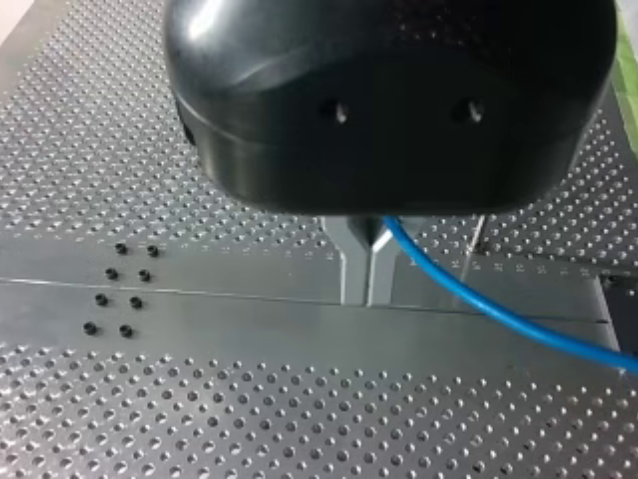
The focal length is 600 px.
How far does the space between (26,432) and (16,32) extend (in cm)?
59.1

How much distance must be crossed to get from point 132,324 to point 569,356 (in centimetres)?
37.1

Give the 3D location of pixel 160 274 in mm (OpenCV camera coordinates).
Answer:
(-145, 32, 556)

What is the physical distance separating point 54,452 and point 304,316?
0.716ft

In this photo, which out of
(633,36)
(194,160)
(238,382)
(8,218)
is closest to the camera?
(238,382)

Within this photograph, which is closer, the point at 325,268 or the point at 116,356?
the point at 116,356

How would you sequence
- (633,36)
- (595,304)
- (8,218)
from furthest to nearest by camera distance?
(633,36)
(8,218)
(595,304)

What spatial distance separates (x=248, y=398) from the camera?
0.475 meters

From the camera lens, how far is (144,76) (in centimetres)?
76.7

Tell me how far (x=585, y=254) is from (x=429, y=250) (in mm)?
149

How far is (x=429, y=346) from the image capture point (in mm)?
510

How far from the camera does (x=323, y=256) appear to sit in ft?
1.887

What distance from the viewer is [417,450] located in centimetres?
44.7

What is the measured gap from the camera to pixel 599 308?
1.773ft

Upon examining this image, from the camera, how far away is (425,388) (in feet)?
1.587

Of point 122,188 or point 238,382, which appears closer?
point 238,382

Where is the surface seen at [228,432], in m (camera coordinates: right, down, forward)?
(-0.069, 0.146, 0.457)

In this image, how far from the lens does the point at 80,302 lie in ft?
1.750

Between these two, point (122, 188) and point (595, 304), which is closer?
point (595, 304)

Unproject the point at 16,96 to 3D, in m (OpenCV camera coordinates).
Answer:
(-0.360, -0.170, 0.733)

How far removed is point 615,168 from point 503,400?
13.08 inches

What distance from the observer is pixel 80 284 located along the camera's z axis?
0.547 metres

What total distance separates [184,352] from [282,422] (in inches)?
4.07
